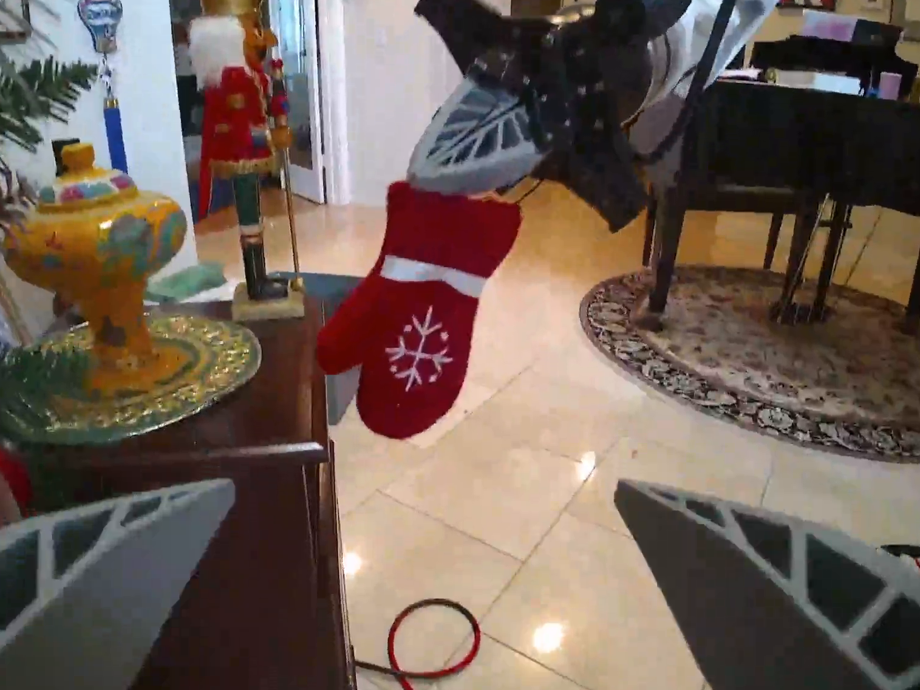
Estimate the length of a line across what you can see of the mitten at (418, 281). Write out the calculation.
Actual size ≈ 11.4 cm
Opposite edges: (366, 427), (450, 194)
Size in pixels = √((450 - 366)² + (427 - 194)²) = 248 px
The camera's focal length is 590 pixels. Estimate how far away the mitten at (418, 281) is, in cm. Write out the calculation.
Distance from the camera = focal length · actual size / size in pixels = 590 · 11.4 / 248 = 27.1 cm
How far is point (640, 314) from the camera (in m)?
2.403
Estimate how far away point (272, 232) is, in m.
3.554
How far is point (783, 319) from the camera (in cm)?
233.4
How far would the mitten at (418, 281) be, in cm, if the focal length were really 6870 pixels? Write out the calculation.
Distance from the camera = focal length · actual size / size in pixels = 6870 · 11.4 / 248 = 315.8 cm
